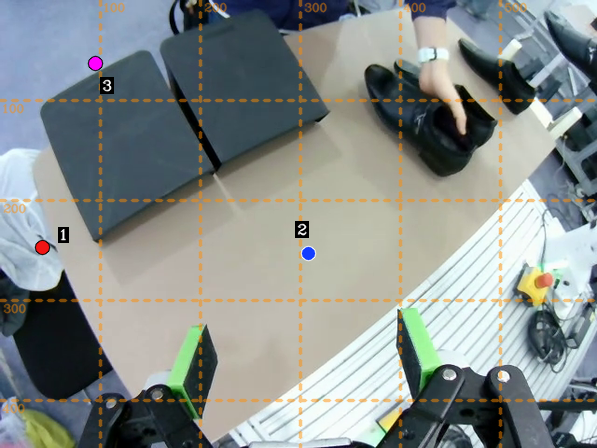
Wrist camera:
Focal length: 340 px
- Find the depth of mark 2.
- 54.9 cm.
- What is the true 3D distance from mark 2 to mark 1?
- It comes to 81.2 cm.
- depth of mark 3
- Roughly 159.7 cm from the viewpoint.
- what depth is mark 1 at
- I'd say 79.0 cm.
